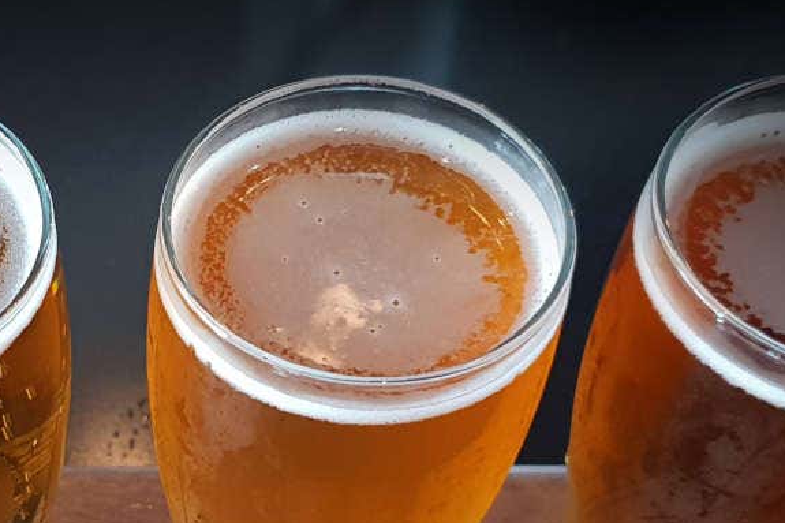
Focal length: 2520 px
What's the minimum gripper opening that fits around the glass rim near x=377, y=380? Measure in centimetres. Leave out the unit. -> 6.1
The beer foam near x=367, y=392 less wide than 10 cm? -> Yes
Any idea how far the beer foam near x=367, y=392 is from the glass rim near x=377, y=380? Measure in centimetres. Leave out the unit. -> 0.4
